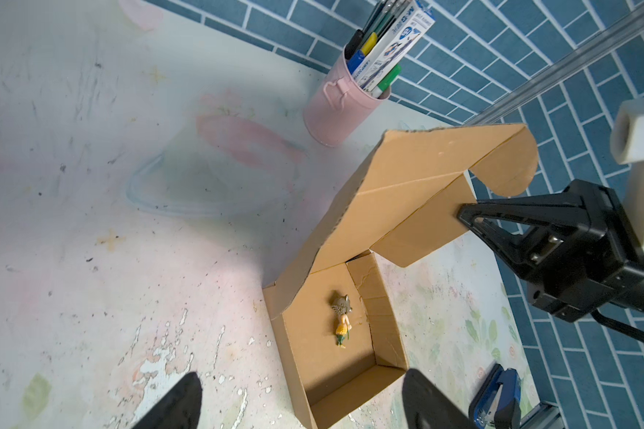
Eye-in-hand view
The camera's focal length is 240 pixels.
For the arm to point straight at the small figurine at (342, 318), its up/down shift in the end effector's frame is 16.6 cm down.
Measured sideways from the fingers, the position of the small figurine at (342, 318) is 6.3 cm right.
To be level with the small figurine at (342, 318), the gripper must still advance 20.6 cm.
